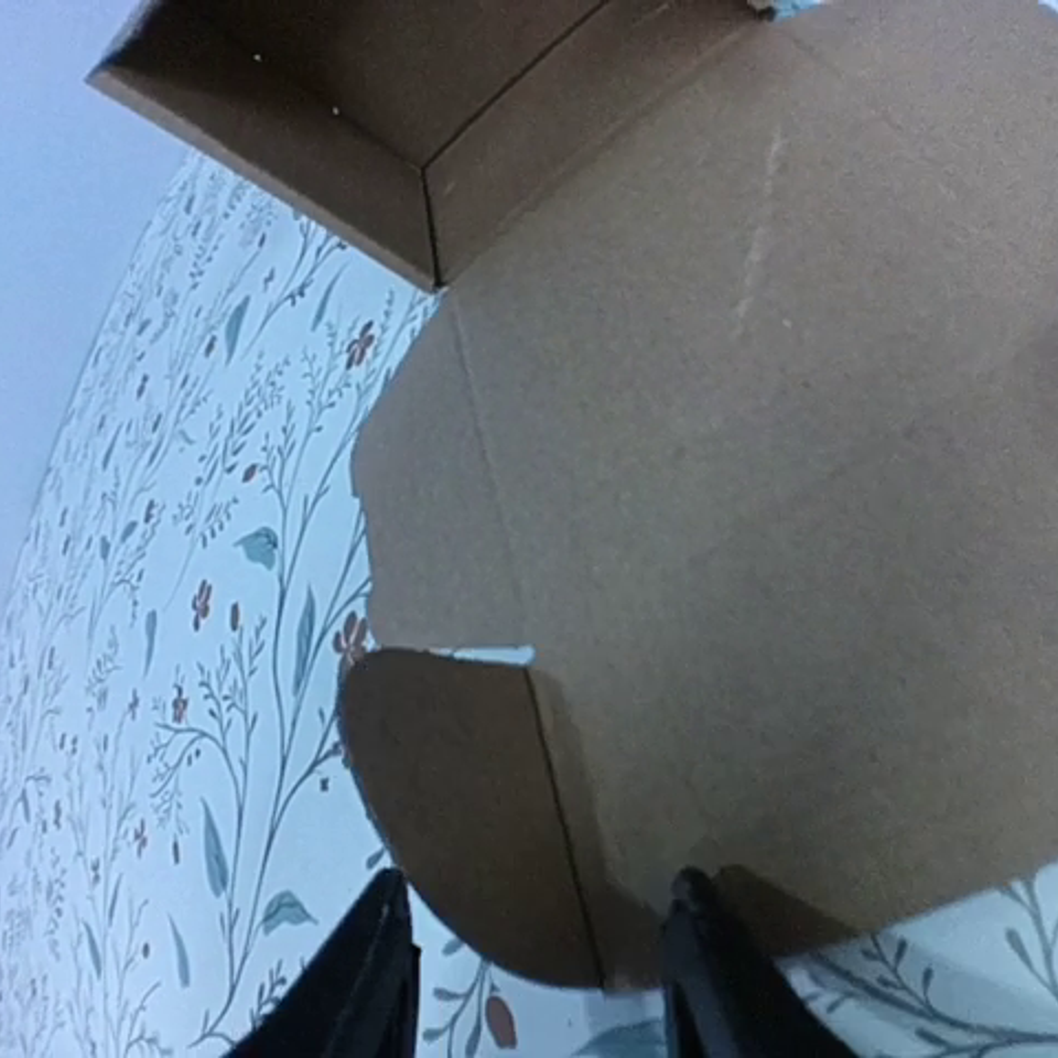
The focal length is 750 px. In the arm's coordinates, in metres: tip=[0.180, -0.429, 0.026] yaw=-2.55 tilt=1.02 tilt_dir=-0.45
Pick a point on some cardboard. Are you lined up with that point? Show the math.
Cardboard: at (865, 567)
Going straight down, the gripper lands at: (624, 892)
Gap right in the image ≈ 0.043 m
Gap up in the image ≈ 0.044 m
Image right, in the arm's axes = (cos(yaw), sin(yaw)) = (cos(-2.55), sin(-2.55)) = (-0.830, -0.558)
Image up, in the arm's axes = (-sin(yaw), cos(yaw)) = (0.558, -0.830)
Move = gap right × image right + gap up × image up = 0.043 × (-0.830, -0.558) + 0.044 × (0.558, -0.830) = (-0.011, -0.061) m
New position = tip + move = (0.180, -0.429) + (-0.011, -0.061) = (0.169, -0.490) m
Distance to move = √((-0.011)² + (-0.061)²) = 0.062 m
Lined up (within 0.02 m)? 0.062 ≥ 0.02, so no
